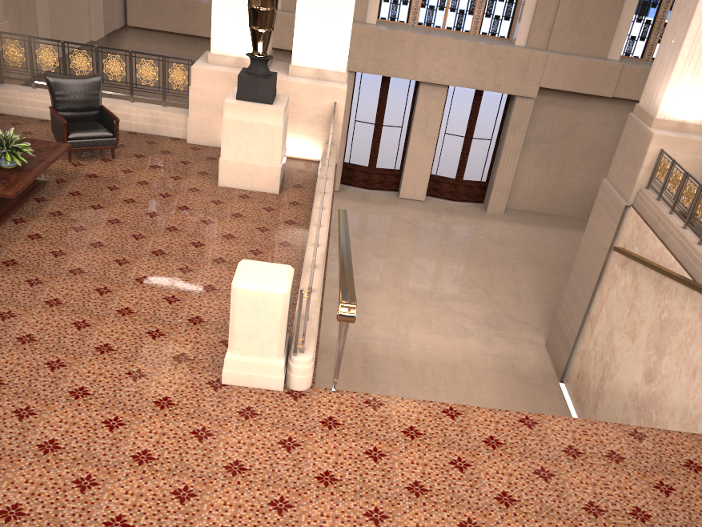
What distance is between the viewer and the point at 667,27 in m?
9.59

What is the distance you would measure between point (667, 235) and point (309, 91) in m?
4.70

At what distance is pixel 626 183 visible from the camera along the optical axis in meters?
9.85

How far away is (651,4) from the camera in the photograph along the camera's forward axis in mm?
15829

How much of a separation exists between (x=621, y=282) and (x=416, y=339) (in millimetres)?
3385

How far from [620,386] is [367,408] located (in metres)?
5.29

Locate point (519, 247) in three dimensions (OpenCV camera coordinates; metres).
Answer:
(3.67, -0.34, 15.50)

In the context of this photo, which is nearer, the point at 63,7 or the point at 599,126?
the point at 63,7

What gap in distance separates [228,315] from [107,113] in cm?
394

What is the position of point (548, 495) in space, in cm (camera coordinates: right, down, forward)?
(127, 148, 440)

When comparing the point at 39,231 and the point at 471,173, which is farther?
the point at 471,173

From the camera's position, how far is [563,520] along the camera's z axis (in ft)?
13.8

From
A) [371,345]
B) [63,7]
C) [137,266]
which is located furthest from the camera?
[63,7]

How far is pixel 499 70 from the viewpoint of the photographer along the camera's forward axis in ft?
50.9

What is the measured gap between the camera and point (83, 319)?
17.9ft

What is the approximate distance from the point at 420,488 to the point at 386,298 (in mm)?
8360

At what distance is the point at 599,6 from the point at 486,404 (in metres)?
9.41

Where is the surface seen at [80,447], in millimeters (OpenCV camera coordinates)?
(-1657, 1121, 4209)

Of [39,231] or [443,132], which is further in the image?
[443,132]

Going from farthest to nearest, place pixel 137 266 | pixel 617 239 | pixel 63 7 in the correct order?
pixel 63 7, pixel 617 239, pixel 137 266

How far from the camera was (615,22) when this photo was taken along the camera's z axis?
15.4 m

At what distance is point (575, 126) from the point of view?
54.7 ft

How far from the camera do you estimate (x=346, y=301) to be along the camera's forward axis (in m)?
4.67
